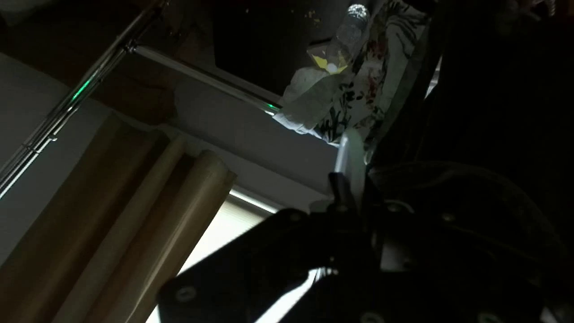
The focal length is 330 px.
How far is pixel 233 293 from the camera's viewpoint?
85 mm

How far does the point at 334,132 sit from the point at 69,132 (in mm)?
1309

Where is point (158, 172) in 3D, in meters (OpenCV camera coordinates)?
(-0.498, 0.038, 1.245)

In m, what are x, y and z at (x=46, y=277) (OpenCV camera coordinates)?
(-0.798, 0.376, 1.080)

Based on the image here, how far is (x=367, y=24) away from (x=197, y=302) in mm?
854

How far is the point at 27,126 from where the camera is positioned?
1372mm

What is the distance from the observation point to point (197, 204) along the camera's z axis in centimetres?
127.4

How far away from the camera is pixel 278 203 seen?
4.842ft

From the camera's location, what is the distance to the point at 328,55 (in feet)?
3.07

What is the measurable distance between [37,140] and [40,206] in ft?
3.29

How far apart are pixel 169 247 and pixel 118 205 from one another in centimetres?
26.0

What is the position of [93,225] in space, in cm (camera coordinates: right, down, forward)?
(-69.2, 22.2, 116.4)

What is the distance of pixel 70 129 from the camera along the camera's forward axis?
1.40 meters

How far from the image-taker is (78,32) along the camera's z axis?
3.909 feet

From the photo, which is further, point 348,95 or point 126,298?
point 126,298

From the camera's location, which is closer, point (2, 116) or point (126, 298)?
point (126, 298)

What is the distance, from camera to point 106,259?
1106mm

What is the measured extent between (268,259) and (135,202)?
3.971ft

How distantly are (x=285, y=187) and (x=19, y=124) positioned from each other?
1146mm

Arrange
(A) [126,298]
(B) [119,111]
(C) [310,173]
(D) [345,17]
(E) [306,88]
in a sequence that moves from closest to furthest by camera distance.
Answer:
(E) [306,88], (D) [345,17], (A) [126,298], (B) [119,111], (C) [310,173]

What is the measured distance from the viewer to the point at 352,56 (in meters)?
0.84

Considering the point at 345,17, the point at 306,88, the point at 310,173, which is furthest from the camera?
the point at 310,173

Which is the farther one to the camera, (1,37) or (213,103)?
(213,103)
